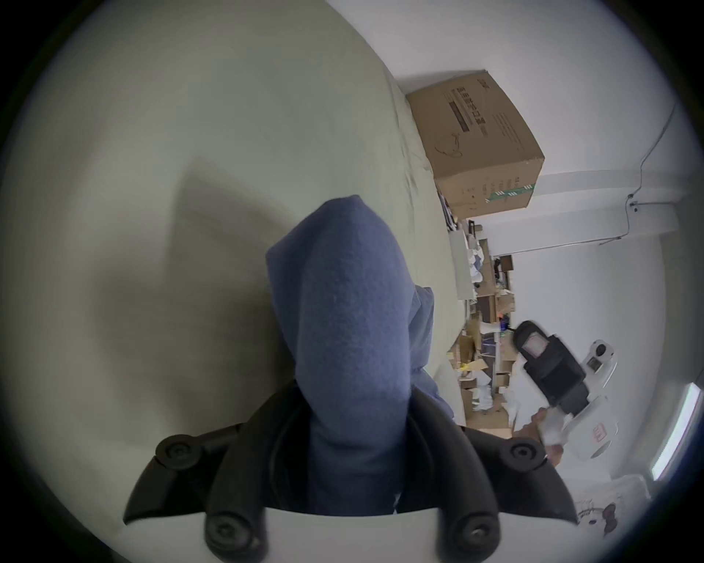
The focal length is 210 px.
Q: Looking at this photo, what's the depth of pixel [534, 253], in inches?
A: 90.7 in
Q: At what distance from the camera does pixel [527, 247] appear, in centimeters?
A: 229.7 cm
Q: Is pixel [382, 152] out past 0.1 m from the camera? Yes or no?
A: yes
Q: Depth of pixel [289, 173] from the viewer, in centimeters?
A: 12.3 cm
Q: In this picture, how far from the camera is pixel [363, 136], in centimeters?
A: 22.6 cm
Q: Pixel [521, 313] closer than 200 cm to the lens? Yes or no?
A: no
